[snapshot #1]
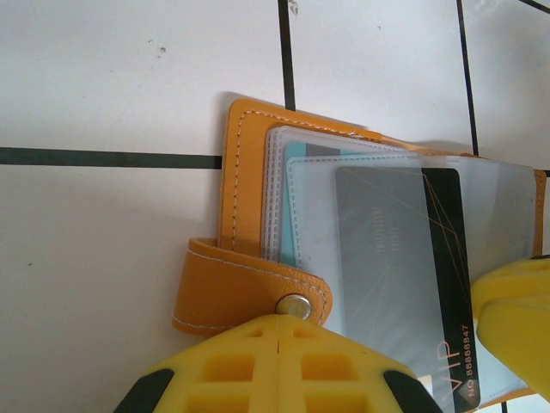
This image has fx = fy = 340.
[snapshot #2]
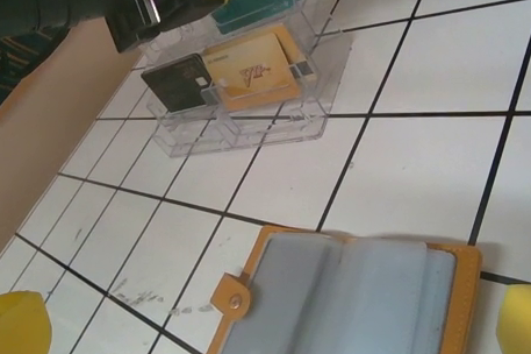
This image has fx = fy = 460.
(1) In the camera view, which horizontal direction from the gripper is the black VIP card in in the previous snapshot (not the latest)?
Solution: right
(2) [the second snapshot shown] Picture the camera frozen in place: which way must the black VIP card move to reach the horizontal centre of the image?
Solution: right
